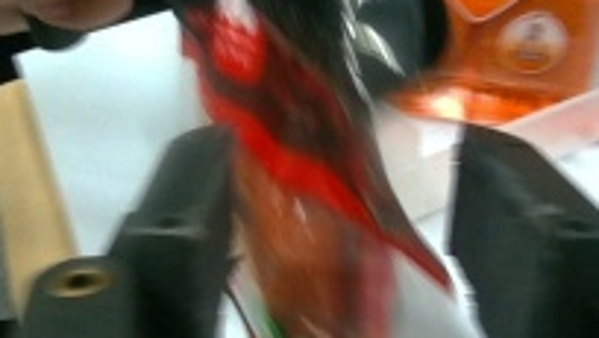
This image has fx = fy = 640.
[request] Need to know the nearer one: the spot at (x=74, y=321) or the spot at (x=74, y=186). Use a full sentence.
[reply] Looking at the spot at (x=74, y=321) and the spot at (x=74, y=186), what sits nearer the lens is the spot at (x=74, y=321).
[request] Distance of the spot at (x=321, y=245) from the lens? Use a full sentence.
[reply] The photo places the spot at (x=321, y=245) at a depth of 145 millimeters.
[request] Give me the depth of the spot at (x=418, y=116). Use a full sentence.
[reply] The distance between the lens and the spot at (x=418, y=116) is 410 millimeters.
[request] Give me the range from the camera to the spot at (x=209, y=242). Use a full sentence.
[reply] The depth at the spot at (x=209, y=242) is 80 millimeters.
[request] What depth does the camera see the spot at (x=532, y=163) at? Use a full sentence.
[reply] The distance between the camera and the spot at (x=532, y=163) comes out to 91 millimeters.
